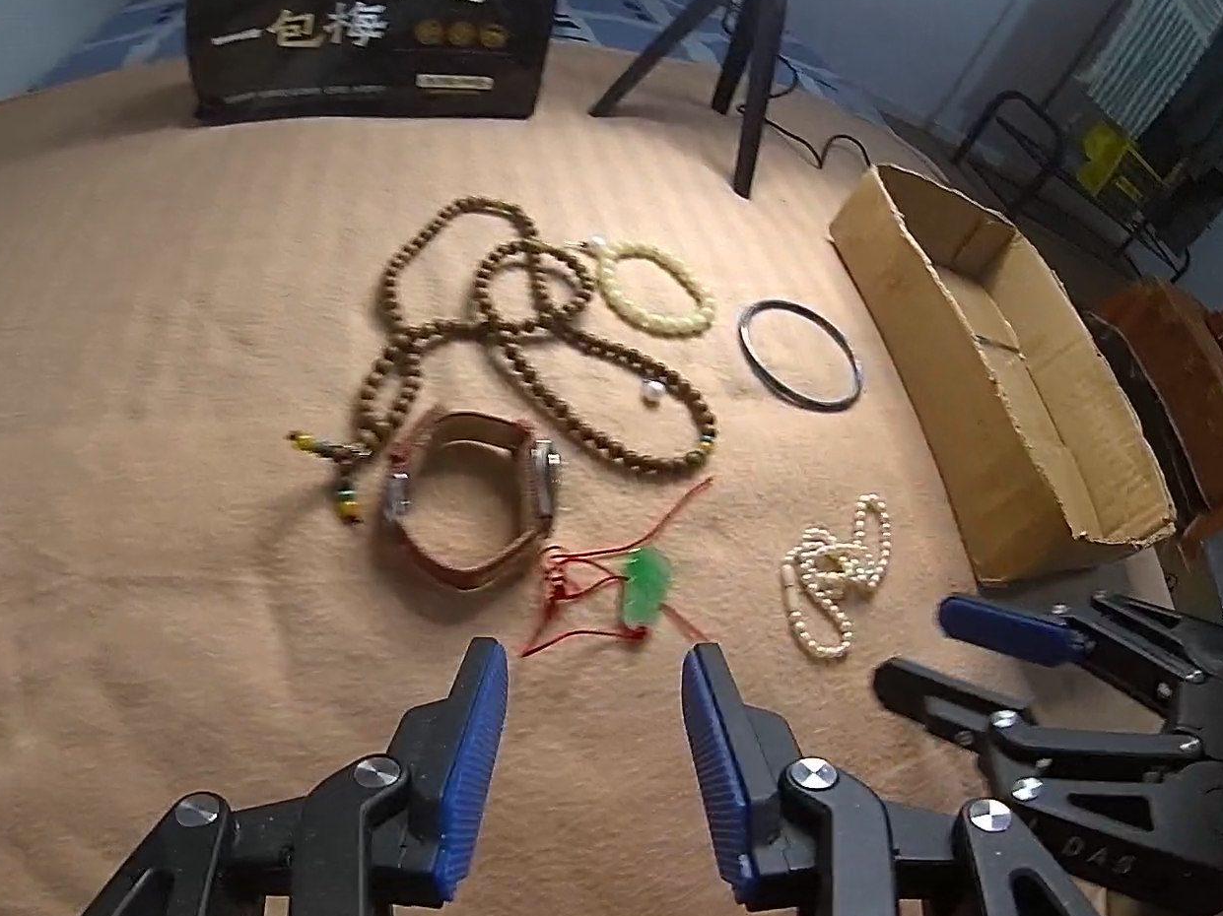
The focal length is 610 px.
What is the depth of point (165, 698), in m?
0.151
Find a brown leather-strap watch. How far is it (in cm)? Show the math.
Position in the image: (535, 458)
Edge pixels: (385, 482), (554, 519)
Span in pixels = sqrt((554 - 385)**2 + (519 - 482)**2) = 173 px
Real span ~ 5.6 cm
Depth = focal length * real span / span in pixels = 610 * 5.6 / 173 = 19.7 cm
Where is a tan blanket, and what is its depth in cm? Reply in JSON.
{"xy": [81, 591], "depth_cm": 15.5}
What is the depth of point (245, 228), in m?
0.244
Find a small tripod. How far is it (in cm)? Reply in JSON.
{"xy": [760, 18], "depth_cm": 28.6}
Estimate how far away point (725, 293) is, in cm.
29.9
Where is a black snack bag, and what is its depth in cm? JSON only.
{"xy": [409, 0], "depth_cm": 26.2}
